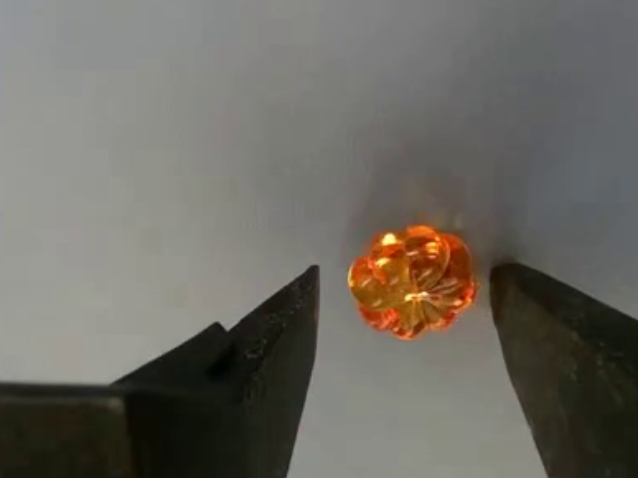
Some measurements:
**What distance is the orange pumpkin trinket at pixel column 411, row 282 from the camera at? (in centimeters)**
10.3 cm

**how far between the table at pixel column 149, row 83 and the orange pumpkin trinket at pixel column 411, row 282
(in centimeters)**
6.9 cm

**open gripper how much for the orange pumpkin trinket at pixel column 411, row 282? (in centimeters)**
2.5 cm

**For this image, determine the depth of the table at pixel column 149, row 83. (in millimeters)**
113 mm

